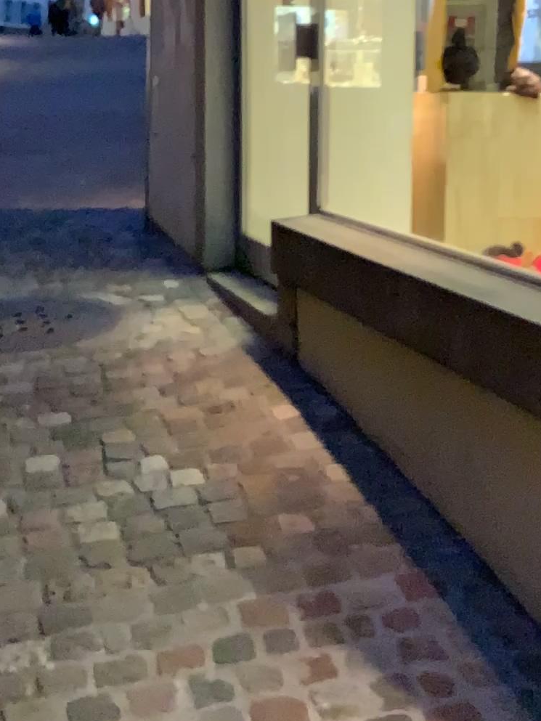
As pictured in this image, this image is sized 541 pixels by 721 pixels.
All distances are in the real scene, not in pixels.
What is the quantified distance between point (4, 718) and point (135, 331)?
211 centimetres

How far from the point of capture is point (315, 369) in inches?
140

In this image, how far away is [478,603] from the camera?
2356 mm

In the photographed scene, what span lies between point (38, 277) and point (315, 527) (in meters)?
2.54

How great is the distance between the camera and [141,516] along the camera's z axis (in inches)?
109

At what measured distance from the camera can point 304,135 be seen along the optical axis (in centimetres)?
393

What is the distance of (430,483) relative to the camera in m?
2.75

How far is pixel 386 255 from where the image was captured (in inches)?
115

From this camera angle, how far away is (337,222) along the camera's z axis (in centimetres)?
343

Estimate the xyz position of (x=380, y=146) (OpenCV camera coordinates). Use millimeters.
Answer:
(339, -659, 3540)

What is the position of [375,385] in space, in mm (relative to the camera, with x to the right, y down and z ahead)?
(277, 67, 3085)

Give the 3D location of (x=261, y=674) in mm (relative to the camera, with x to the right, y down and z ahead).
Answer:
(-14, 562, 2172)

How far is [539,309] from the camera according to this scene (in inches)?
86.1

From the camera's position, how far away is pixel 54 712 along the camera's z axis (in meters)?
2.09
